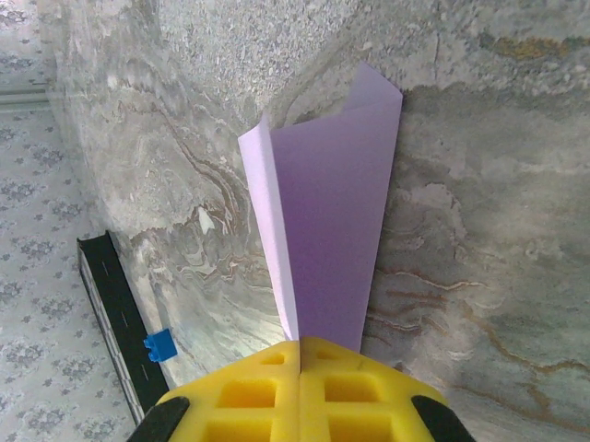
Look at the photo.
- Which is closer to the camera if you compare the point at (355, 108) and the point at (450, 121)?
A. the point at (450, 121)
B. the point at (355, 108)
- A.
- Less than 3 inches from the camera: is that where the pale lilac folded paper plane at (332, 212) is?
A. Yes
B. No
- B.
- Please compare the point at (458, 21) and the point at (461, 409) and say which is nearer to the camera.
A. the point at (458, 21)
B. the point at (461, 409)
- A.
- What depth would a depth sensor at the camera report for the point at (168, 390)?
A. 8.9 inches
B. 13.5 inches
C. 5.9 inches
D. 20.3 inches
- D.
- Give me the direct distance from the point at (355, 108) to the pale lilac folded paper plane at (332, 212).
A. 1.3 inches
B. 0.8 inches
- A.
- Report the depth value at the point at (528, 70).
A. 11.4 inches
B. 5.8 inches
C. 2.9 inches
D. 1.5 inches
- C.
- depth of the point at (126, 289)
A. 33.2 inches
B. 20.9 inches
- B.
